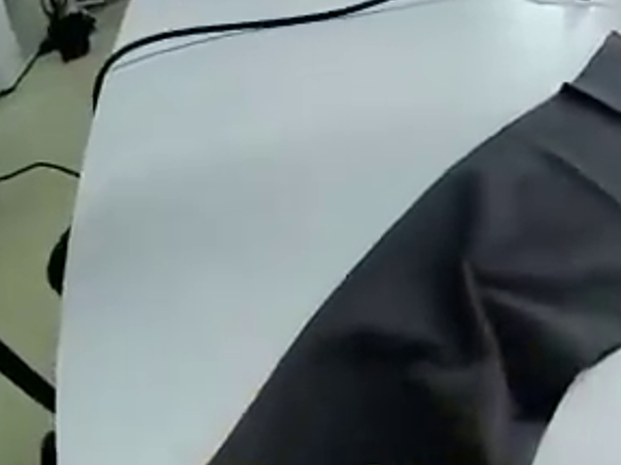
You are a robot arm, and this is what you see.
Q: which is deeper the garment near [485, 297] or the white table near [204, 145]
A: the white table
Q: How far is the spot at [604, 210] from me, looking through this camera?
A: 18.3 centimeters
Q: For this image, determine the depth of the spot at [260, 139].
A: 25.0 centimeters
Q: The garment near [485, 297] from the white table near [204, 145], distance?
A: 17.2 centimeters
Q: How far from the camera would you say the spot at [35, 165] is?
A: 177.7 centimeters
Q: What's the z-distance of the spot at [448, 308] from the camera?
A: 15.8 centimeters
